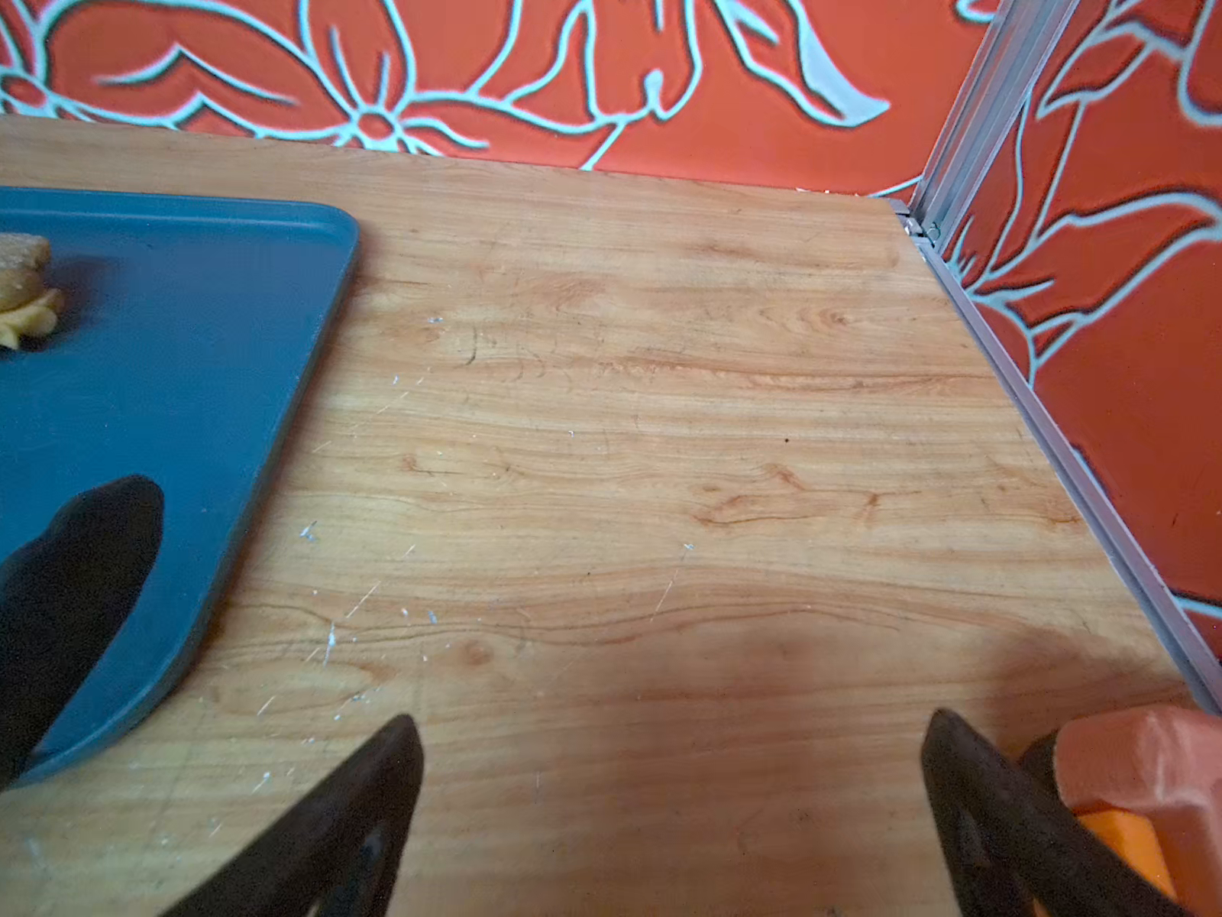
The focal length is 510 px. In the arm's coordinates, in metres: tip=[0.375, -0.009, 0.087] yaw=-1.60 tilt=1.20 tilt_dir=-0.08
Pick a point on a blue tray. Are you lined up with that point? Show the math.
Blue tray: pixel (158, 390)
Where the gripper would land if lowered straight down: (645, 814)
Gap right in the picture ~ -0.210 m
Gap up in the picture ~ 0.132 m
Picture right, in the arm's axes = (cos(yaw), sin(yaw)) = (cos(-1.60), sin(-1.60)) = (-0.029, -1.000)
Picture up, in the arm's axes = (-sin(yaw), cos(yaw)) = (1.000, -0.029)
Move = gap right * picture right + gap up * picture up = -0.210 * (-0.029, -1.000) + 0.132 * (1.000, -0.029) = (0.138, 0.206) m
Target = tip + move = (0.375, -0.009) + (0.138, 0.206) = (0.513, 0.197) m
Distance to move = sqrt(0.138**2 + 0.206**2) = 0.248 m
Lined up (within 0.02 m)? 0.248 >= 0.02, so no
